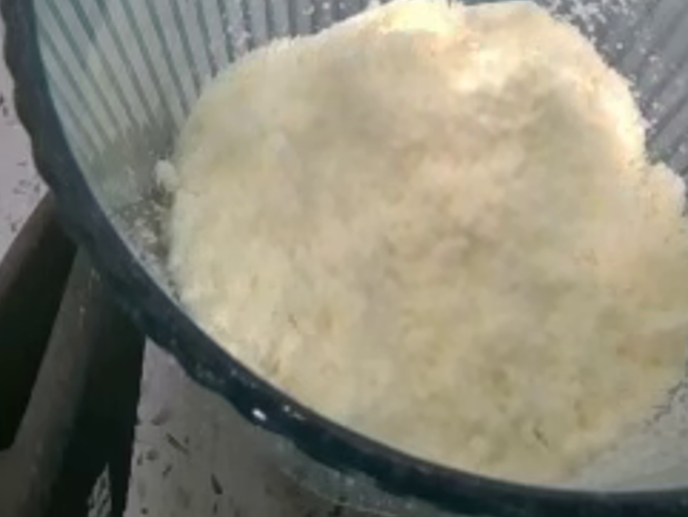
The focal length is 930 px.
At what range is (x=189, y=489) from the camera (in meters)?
0.158

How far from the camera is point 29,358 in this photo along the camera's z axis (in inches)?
3.50

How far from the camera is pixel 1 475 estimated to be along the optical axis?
0.076 m

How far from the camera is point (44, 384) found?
0.085 metres

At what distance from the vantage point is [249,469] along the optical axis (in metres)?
0.160
